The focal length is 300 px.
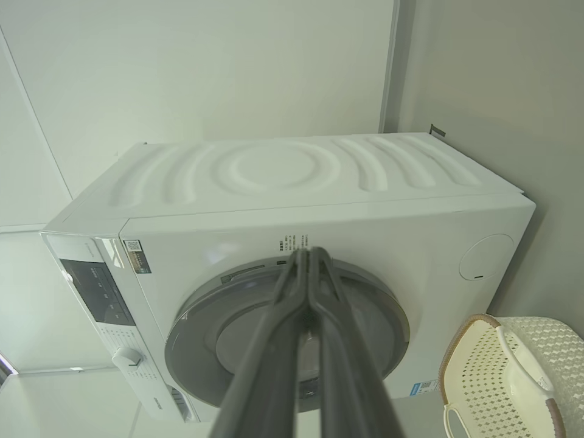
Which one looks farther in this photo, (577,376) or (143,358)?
(143,358)

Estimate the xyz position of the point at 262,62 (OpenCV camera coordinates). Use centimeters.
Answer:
(-8.3, -44.4, 85.8)

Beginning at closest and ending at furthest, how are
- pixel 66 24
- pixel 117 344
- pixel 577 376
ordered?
pixel 577 376 → pixel 117 344 → pixel 66 24

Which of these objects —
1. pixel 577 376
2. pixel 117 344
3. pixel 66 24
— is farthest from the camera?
pixel 66 24

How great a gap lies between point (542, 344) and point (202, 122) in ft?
3.03

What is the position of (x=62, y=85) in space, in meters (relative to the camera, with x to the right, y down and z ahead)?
(-0.613, -0.358, 0.827)

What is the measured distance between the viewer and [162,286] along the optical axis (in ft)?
1.40

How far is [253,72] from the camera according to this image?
0.87m

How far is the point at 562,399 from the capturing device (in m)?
0.32

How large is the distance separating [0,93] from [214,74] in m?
0.57

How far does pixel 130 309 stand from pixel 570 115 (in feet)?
2.17

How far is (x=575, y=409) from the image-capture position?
0.32 meters

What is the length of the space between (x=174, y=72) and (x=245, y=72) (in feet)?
0.63

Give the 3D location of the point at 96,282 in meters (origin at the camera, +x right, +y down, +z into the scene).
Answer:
(-0.267, 0.087, 0.427)

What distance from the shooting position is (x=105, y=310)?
460mm

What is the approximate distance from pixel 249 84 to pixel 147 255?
0.65 metres

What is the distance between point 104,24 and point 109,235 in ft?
2.23

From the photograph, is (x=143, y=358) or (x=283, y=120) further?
(x=283, y=120)

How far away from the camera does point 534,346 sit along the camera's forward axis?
37.4cm

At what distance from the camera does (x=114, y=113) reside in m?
0.87

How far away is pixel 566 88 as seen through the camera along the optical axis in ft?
1.19

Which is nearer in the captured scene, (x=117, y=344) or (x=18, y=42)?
(x=117, y=344)

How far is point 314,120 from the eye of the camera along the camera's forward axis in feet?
2.99
